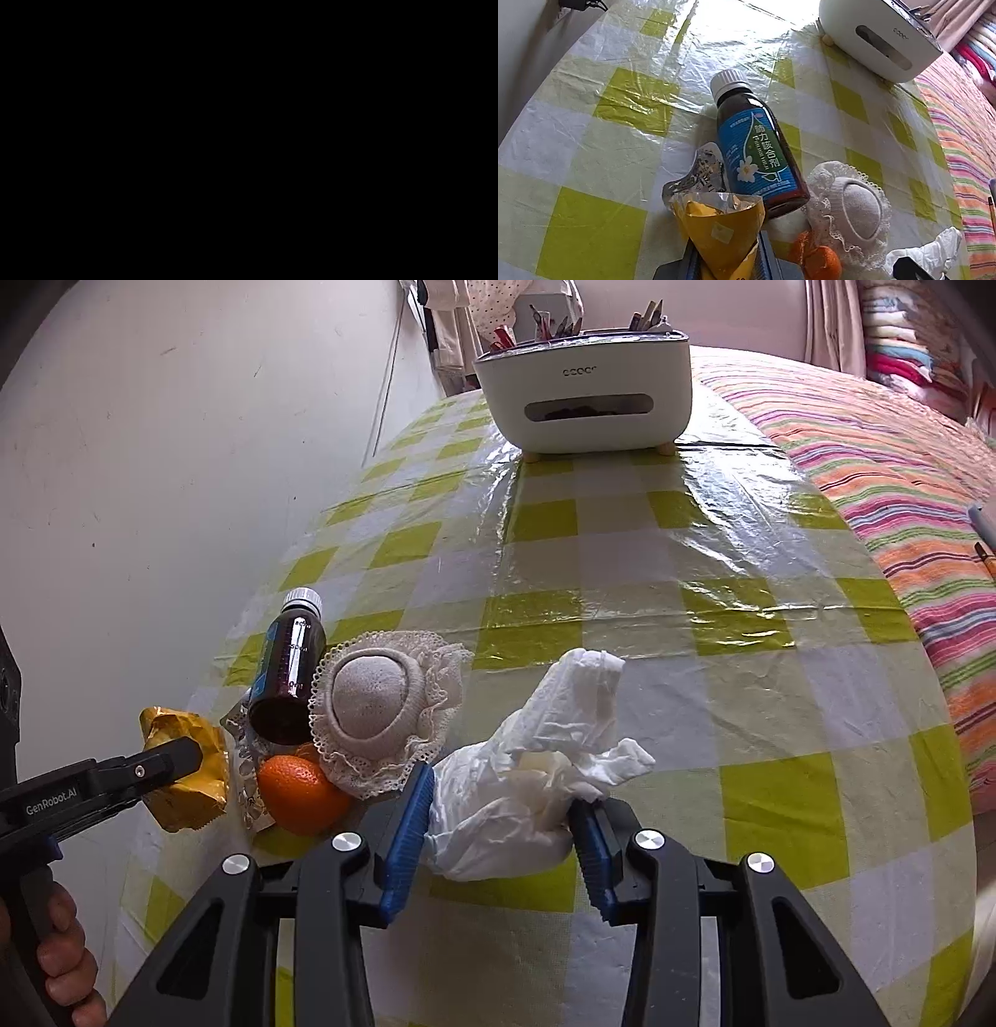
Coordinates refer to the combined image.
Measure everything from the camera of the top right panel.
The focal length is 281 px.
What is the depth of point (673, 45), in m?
0.244
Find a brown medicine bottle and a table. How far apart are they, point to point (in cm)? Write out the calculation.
Brown medicine bottle: pixel (755, 149), depth ≈ 16.9 cm
Table: pixel (615, 94), depth ≈ 19.4 cm
Difference in the image plane ≈ 11.0 cm
Depth difference = 19.4 − 16.9 = 2.5 cm
Straight-line distance = √(difference in the image plane² + depth difference²) = √(11.0² + 2.5²) = 11.3 cm
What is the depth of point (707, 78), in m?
0.238
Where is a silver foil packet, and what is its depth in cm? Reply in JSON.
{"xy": [697, 171], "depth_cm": 17.4}
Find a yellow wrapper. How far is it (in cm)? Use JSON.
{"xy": [723, 240], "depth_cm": 9.5}
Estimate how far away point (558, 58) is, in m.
0.525
